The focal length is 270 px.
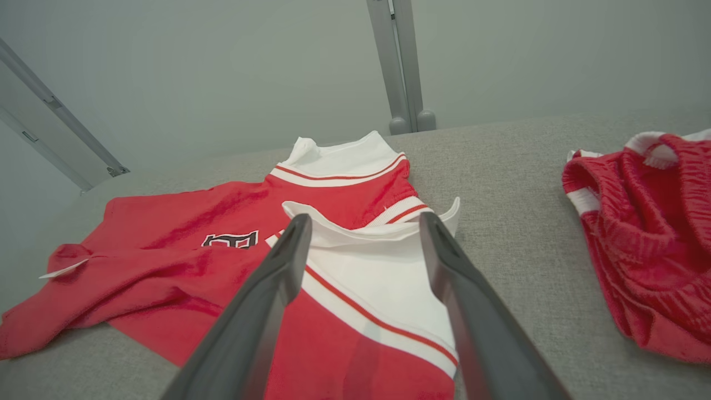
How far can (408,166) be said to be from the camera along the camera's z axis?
0.242 m

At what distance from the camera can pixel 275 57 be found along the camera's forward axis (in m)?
0.569

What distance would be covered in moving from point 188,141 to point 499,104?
80.1 cm

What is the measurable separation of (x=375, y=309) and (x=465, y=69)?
507 mm

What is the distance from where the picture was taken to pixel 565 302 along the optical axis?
0.142 meters

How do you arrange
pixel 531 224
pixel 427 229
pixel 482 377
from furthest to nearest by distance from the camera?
pixel 531 224
pixel 427 229
pixel 482 377

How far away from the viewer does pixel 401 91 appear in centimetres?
56.7

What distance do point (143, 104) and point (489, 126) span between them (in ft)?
2.756

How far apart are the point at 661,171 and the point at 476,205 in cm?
10.7

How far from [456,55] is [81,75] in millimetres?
922

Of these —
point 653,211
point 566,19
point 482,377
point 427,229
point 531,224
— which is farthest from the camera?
point 566,19

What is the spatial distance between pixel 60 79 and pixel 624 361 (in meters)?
1.150

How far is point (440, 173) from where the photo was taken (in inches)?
9.61

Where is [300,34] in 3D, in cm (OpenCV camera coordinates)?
(-10.4, -31.7, 53.0)

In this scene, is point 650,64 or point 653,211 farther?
point 650,64

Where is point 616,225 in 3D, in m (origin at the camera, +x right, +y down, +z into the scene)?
(0.125, 0.014, 0.126)

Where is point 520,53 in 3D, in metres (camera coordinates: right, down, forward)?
(0.293, -0.254, 0.474)

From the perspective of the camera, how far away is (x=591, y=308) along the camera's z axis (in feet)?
0.450

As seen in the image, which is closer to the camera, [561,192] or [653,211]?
[653,211]

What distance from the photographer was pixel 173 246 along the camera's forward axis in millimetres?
263

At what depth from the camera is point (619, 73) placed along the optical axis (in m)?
0.455

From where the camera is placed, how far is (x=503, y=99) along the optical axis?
533 millimetres

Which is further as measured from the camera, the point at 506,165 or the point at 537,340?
the point at 506,165
